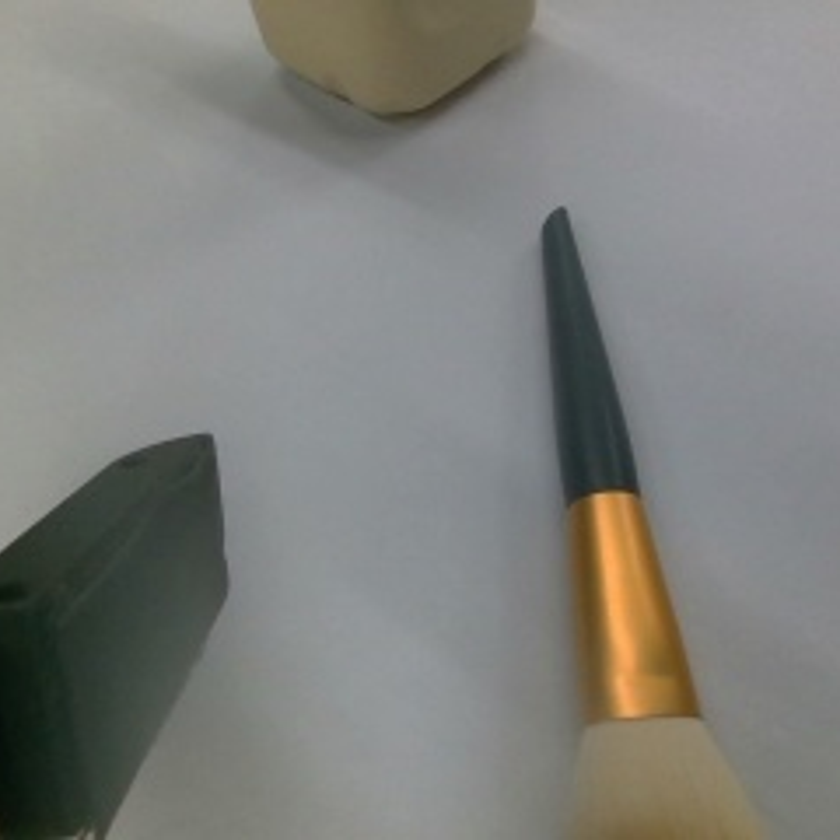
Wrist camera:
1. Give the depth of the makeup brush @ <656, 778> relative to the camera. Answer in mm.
Around 125 mm
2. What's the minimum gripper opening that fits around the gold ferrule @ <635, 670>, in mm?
Around 18 mm
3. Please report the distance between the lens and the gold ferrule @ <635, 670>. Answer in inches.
Around 5.6 in
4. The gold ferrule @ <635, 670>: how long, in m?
Around 0.044 m
